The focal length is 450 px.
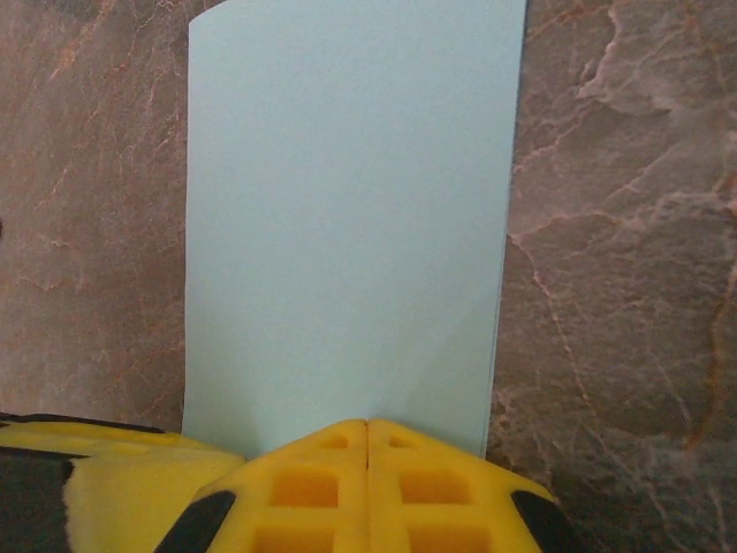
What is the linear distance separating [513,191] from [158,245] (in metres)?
0.095

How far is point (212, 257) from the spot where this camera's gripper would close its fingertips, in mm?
55

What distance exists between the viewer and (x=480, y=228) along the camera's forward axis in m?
0.064

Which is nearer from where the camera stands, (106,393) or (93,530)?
(93,530)

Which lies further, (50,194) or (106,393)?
(50,194)

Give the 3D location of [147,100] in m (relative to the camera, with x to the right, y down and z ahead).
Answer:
(-0.060, -0.046, 0.118)

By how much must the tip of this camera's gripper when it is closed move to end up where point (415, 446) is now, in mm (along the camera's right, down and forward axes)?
(6, -10, -27)

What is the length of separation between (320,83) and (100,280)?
104mm

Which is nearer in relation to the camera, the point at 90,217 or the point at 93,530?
the point at 93,530

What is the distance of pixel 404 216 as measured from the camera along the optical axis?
0.072 meters

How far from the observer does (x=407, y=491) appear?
6.0 centimetres

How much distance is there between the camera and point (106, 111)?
13.4 centimetres

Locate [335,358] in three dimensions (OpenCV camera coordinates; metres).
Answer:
(-0.007, 0.016, 0.082)

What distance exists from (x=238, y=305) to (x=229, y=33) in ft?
0.193

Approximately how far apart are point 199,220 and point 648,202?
0.091m

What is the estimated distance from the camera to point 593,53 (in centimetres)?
5.4

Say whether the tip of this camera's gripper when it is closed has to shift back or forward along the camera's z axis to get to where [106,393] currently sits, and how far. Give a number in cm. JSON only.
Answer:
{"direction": "forward", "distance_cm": 4.9}

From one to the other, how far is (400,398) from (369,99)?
0.050 metres

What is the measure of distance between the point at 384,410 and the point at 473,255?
3.1 centimetres

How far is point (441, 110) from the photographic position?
6.7cm

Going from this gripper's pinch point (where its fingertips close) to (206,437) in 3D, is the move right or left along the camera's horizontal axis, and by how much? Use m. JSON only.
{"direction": "left", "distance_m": 0.041}

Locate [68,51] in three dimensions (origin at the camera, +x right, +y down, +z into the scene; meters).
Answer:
(-0.102, -0.074, 0.149)

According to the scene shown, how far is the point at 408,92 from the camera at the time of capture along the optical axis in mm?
70

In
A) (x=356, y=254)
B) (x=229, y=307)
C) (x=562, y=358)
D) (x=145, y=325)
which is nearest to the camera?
(x=562, y=358)

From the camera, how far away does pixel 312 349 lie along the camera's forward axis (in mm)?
85

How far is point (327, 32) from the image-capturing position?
0.080 m

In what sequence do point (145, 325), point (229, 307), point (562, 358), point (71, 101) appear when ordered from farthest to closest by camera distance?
point (71, 101)
point (145, 325)
point (229, 307)
point (562, 358)
